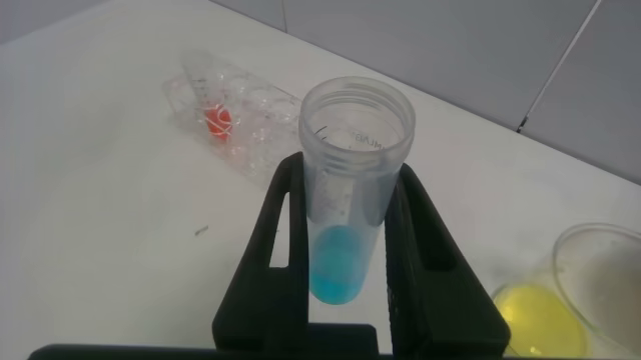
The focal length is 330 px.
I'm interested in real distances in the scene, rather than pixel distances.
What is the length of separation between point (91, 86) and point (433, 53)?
52.3 cm

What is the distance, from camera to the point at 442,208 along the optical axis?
0.34m

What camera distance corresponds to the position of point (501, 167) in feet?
1.21

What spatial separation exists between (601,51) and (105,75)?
66.4 centimetres

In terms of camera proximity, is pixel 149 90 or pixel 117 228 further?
pixel 149 90

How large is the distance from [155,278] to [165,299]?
1.02 inches

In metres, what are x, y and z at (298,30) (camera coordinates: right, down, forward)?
(-0.032, -0.258, 0.545)

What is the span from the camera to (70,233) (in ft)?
1.16

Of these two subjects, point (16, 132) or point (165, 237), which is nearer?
point (165, 237)

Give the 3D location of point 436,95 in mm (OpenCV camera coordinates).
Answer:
(163, -122, 448)

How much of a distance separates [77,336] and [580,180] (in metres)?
0.52

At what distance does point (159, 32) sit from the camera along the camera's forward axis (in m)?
0.61

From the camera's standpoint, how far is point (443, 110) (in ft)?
1.42

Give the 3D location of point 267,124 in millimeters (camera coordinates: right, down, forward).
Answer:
(-58, -68, 374)

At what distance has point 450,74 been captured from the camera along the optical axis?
0.41 meters

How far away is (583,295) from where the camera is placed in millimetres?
282

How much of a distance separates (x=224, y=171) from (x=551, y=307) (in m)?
0.35

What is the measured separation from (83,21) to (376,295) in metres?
0.78

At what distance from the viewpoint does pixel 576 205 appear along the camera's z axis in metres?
0.33

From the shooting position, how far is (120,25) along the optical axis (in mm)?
641

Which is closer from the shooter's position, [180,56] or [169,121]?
[169,121]

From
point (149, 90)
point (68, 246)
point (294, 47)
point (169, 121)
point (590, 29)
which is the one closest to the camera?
point (590, 29)

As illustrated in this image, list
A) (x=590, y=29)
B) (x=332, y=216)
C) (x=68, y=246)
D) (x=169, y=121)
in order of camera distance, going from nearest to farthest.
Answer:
(x=332, y=216), (x=590, y=29), (x=68, y=246), (x=169, y=121)
